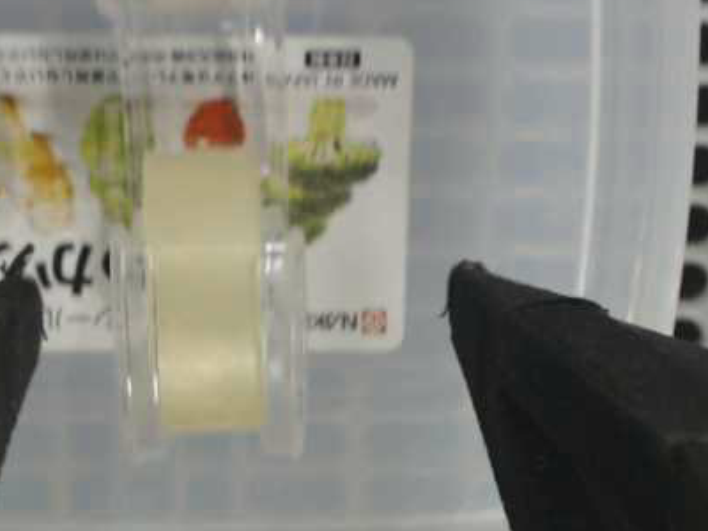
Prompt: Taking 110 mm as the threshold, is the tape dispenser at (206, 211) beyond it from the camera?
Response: Yes

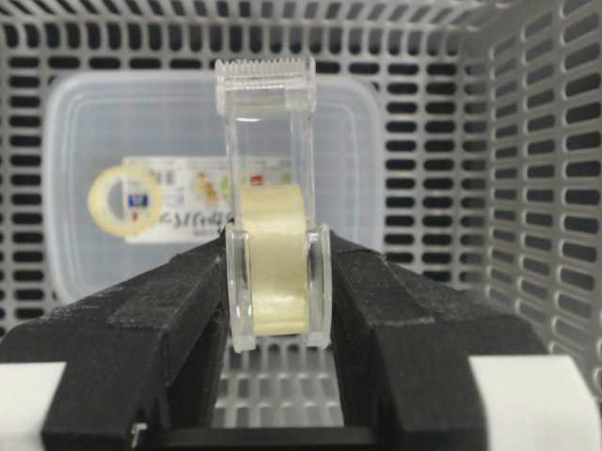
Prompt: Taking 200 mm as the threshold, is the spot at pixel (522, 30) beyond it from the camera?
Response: Yes

